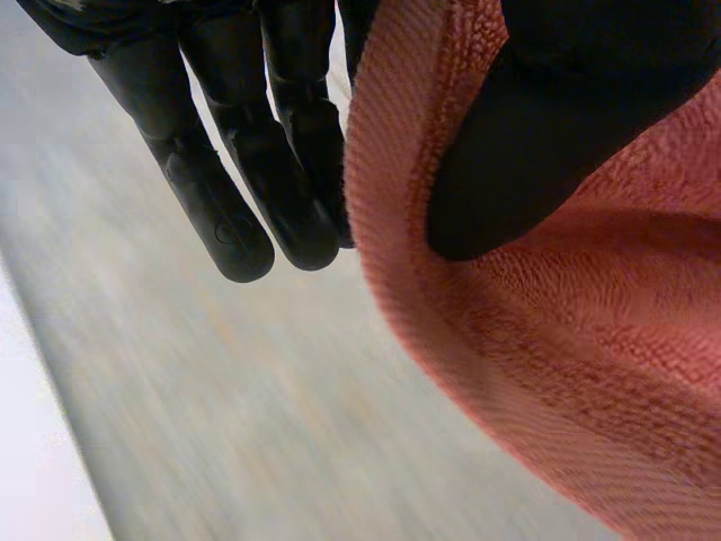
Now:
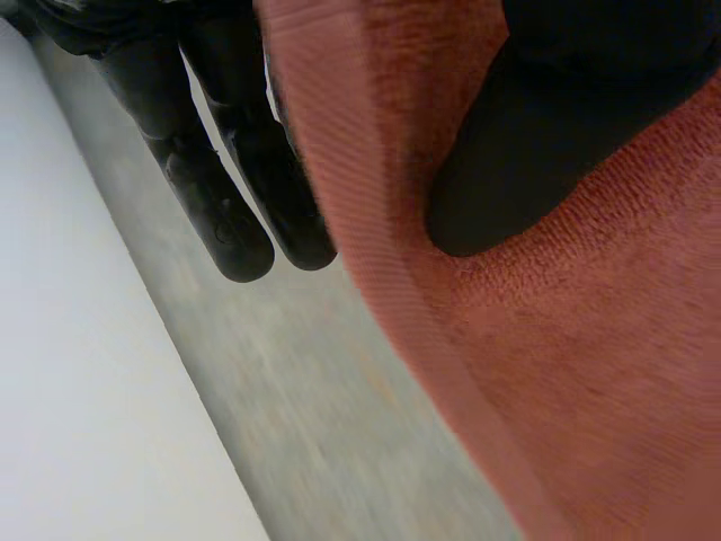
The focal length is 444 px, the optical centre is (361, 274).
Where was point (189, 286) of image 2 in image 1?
[21, 199]
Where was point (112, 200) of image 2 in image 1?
out of view
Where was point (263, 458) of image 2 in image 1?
[83, 382]
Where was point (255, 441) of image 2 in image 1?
[77, 365]
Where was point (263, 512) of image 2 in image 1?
[77, 436]
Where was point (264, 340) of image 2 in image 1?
[99, 265]
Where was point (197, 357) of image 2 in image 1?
[21, 276]
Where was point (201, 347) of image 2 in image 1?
[26, 265]
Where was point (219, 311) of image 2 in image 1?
[52, 229]
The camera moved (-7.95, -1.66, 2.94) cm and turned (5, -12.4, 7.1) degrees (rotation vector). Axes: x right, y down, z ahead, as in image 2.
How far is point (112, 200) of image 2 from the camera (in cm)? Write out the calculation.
In image 1: out of view, so can't triangulate
Estimated depth: about 77.2 cm
